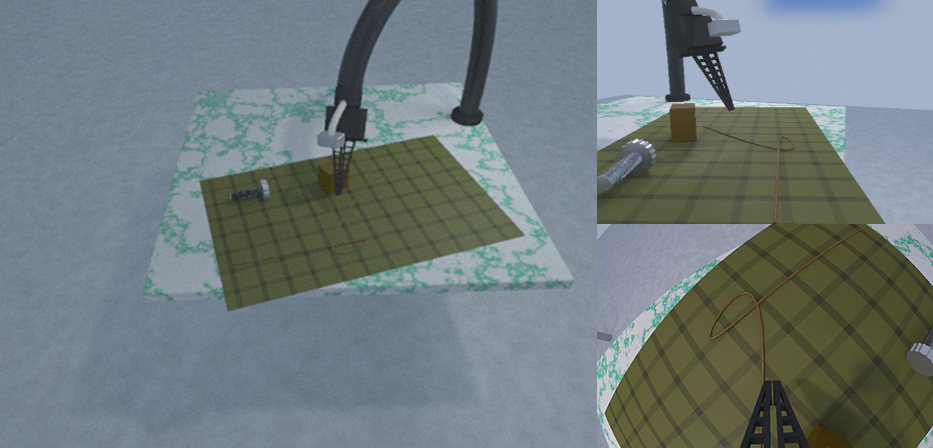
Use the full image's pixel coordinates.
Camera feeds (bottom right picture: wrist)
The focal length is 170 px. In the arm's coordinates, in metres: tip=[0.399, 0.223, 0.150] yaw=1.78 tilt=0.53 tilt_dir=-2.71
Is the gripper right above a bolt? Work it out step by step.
Bolt: at (924, 354)
Where the gripper would land: (778, 378)
Error right in the picture ≈ 0.172 m
Error up in the picture ≈ 0.014 m
Picture right, in the arm's axes = (cos(yaw), sin(yaw)) = (cos(1.78), sin(1.78)) = (-0.208, 0.978)
Picture up, in the arm's axes = (-sin(yaw), cos(yaw)) = (-0.978, -0.208)
Move = error right × picture right + error up × picture up = 0.172 × (-0.208, 0.978) + 0.014 × (-0.978, -0.208) = (-0.049, 0.165) m
New position = tip + move = (0.399, 0.223) + (-0.049, 0.165) = (0.350, 0.388) m
Distance to move = √((-0.049)² + 0.165²) = 0.172 m
Lined up (within 0.02 m)? 0.172 ≥ 0.02, so no
